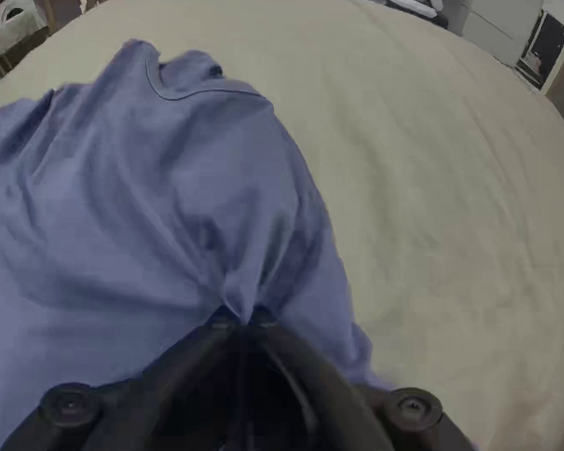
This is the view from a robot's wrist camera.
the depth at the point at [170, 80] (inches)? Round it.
approximately 6 inches
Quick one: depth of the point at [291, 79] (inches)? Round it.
approximately 8 inches
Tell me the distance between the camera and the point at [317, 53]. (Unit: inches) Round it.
approximately 10 inches
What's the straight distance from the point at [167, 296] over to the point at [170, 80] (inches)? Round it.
approximately 6 inches
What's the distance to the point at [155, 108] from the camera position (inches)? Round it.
approximately 5 inches
